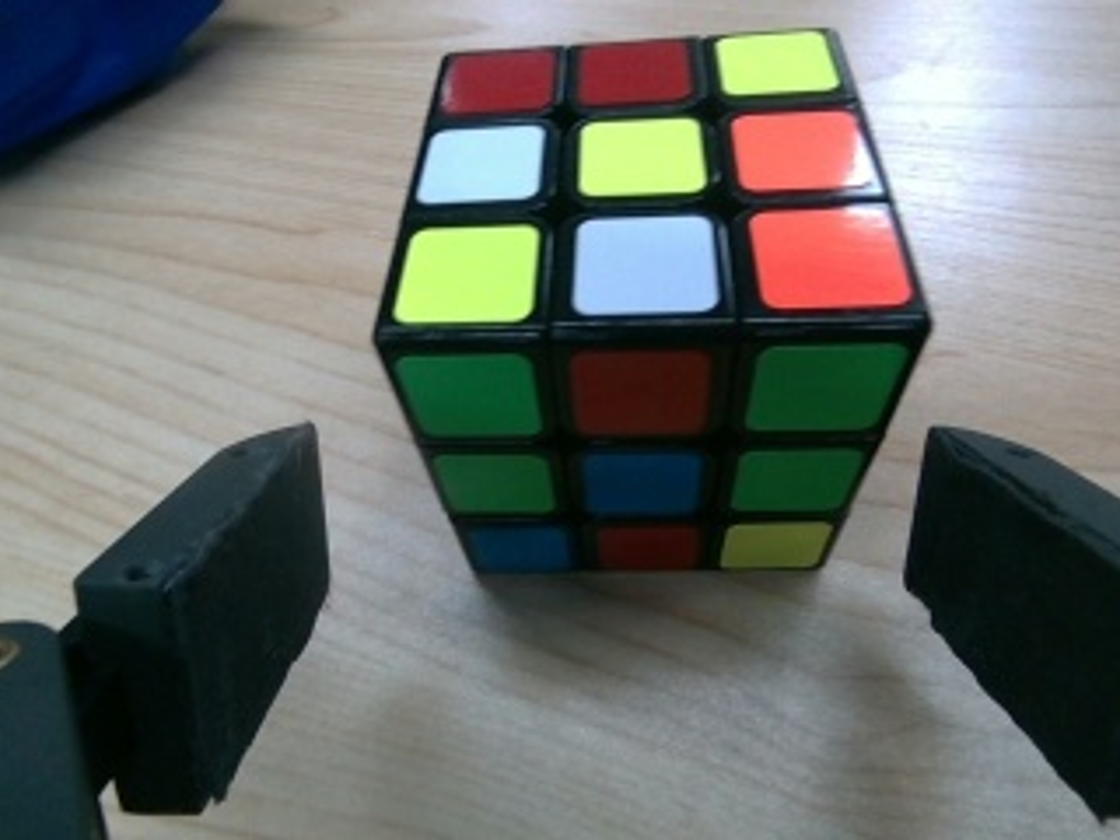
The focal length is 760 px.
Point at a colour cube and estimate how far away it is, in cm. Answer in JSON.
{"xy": [638, 299], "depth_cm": 7.7}
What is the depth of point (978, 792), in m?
0.098
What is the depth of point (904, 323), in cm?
7.4
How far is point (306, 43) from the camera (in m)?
0.231
